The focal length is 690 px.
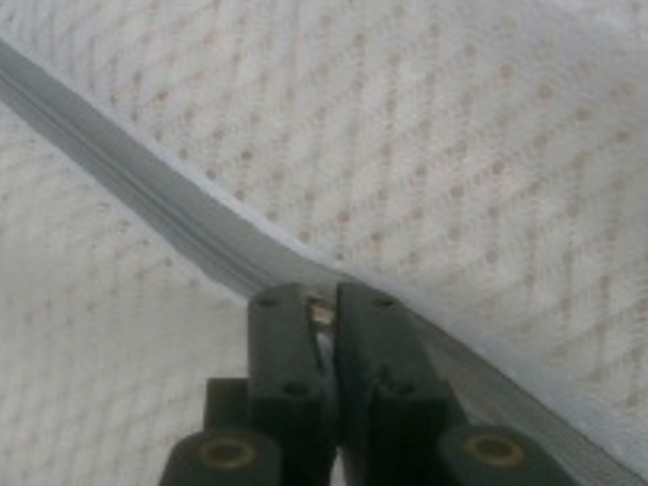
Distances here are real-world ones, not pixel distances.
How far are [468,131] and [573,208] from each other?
0.080ft

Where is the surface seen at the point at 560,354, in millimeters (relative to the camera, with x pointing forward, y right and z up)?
(117, 39, -19)

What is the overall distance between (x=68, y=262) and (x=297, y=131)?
2.47 inches

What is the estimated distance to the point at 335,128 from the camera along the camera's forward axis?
0.483ft

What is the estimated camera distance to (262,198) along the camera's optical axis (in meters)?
0.151

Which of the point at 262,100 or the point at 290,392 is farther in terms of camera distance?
the point at 262,100

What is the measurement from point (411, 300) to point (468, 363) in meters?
0.016

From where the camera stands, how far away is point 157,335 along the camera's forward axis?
0.153m

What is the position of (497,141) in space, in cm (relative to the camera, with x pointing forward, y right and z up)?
(13.1, 3.1, 1.8)

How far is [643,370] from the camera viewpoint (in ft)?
0.365

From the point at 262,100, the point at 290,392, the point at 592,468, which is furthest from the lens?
the point at 262,100

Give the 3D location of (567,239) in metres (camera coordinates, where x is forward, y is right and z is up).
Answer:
(0.121, 0.041, 0.000)

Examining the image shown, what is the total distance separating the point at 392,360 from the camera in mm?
86

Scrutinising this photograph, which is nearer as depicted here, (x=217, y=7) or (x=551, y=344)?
(x=551, y=344)

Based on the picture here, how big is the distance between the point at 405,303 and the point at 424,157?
0.028 metres

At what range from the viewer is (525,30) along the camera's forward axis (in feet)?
0.468

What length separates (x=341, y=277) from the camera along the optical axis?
137 mm

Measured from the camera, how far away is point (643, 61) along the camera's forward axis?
0.122m

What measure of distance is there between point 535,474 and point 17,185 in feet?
0.467

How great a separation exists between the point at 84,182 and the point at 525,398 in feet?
0.362

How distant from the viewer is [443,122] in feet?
0.449

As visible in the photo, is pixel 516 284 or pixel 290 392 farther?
pixel 516 284

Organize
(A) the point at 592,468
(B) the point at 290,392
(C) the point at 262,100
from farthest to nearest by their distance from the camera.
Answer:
(C) the point at 262,100 > (A) the point at 592,468 > (B) the point at 290,392
